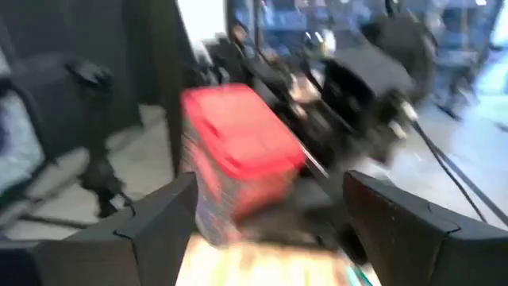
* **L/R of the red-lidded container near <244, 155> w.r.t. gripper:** left
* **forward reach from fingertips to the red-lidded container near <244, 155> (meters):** 0.02
